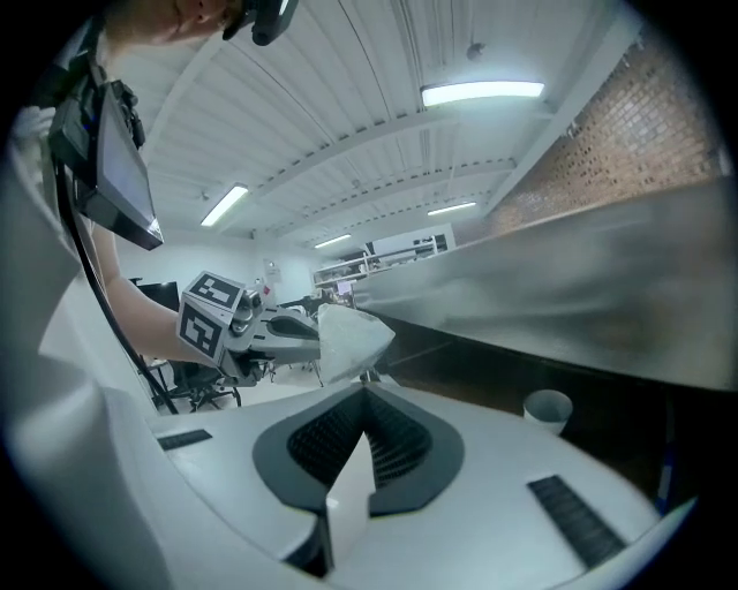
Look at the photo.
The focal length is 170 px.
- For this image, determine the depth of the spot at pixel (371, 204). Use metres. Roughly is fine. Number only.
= 3.41
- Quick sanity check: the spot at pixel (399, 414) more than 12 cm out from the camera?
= no
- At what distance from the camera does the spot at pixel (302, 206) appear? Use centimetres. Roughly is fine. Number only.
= 311
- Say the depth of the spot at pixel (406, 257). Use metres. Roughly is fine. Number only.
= 3.70
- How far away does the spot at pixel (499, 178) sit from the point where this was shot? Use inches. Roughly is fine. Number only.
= 101
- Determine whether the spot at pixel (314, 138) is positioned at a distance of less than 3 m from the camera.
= yes
